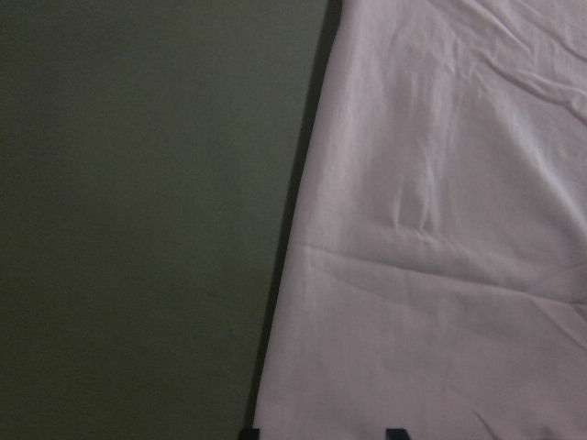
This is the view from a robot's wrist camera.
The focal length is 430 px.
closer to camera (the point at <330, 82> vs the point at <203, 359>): point at <203, 359>
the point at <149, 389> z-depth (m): 0.17
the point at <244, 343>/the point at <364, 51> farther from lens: point at <364, 51>
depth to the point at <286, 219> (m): 0.20
